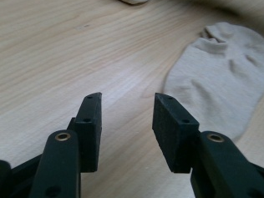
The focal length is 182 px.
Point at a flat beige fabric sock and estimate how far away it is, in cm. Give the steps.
Pixel: (226, 72)
Endpoints: (180, 57), (259, 97)
Span in pixels = √((259 − 180)² + (97 − 57)²) = 89 px
Physical span ≈ 8.8 cm
Depth = focal length × physical span ÷ span in pixels = 182 × 8.8 ÷ 89 = 18.0 cm
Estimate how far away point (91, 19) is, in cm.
21.7
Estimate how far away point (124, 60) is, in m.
0.187
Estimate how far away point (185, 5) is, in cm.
25.7
